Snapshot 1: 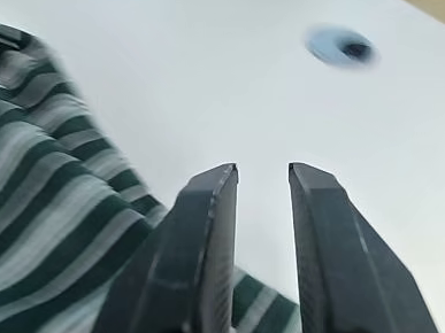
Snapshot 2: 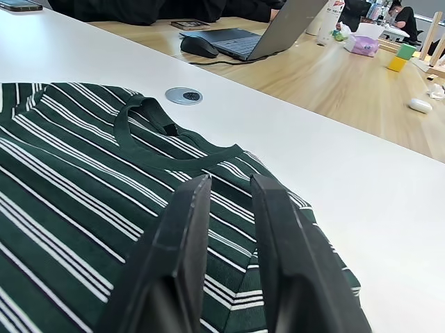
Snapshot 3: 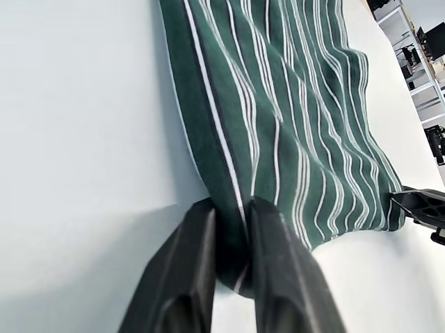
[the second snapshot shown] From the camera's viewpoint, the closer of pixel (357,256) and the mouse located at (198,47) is pixel (357,256).
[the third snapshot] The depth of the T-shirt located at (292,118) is sixteen centimetres.
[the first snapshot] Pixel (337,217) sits seven centimetres from the camera.
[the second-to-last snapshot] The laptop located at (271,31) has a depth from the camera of fifty-three centimetres.
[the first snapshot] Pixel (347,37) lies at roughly twenty-nine centimetres from the camera.
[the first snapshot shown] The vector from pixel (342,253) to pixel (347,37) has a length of twenty-eight centimetres.
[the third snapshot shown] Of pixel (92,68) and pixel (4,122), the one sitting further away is pixel (92,68).
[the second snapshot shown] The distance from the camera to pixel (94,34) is forty-nine centimetres.
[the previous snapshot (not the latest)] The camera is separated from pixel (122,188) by eighteen centimetres.
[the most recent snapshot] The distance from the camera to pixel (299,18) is twenty-two centimetres.
